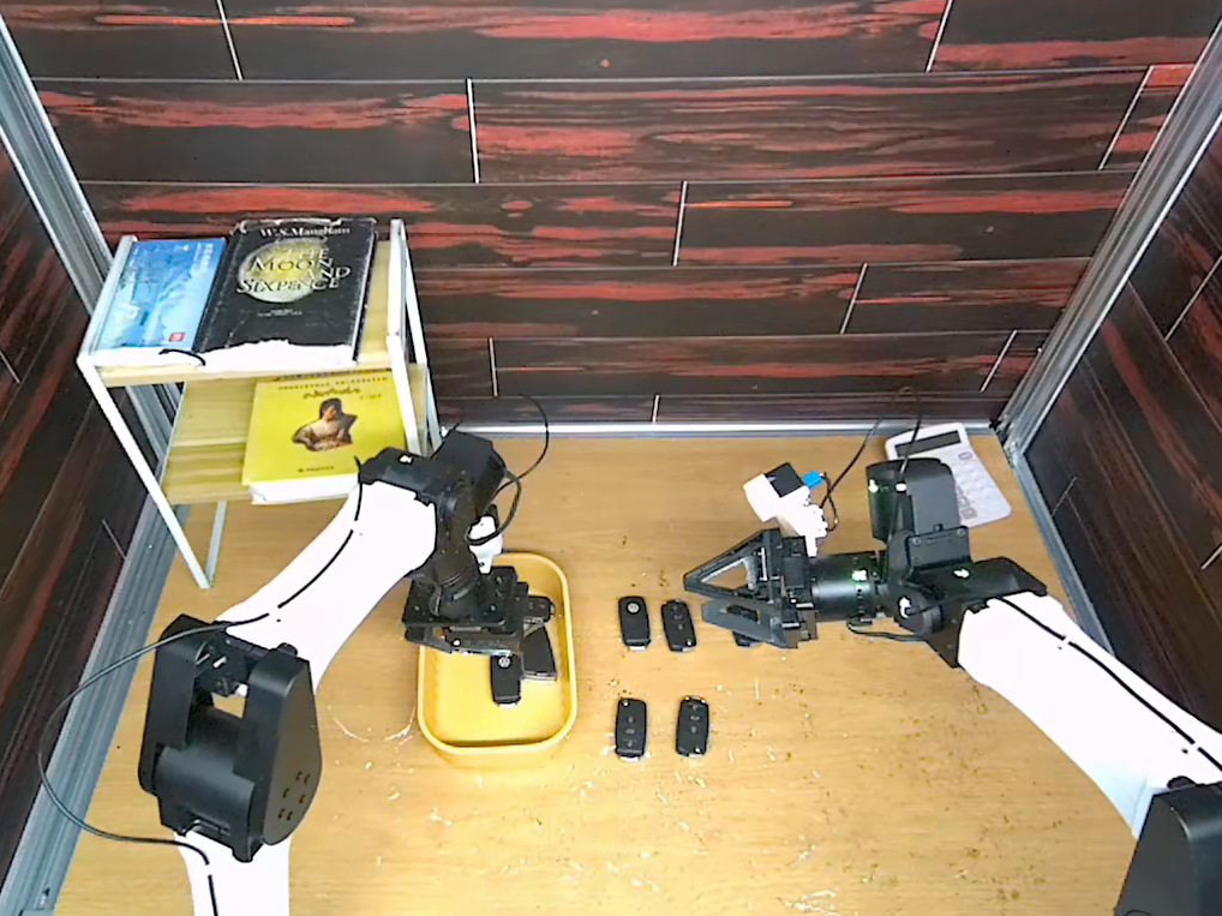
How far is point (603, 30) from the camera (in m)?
0.831
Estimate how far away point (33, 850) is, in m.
0.917
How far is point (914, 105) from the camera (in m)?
0.897
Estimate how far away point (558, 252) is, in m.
1.029
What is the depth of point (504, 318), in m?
1.098
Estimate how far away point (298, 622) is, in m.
0.537
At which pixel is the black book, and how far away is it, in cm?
(286, 298), 86.4 cm
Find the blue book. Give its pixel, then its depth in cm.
(156, 313), 85.6 cm
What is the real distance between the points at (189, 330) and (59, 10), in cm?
32.4
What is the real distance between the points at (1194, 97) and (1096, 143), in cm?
8.8
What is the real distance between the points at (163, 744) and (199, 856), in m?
0.084
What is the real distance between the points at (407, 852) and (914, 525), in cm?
57.0
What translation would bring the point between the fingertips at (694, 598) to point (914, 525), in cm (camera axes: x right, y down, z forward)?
15.0, -6.5, -10.8
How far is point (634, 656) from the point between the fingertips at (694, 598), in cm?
25.5
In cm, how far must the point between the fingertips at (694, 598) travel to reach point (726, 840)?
27.4
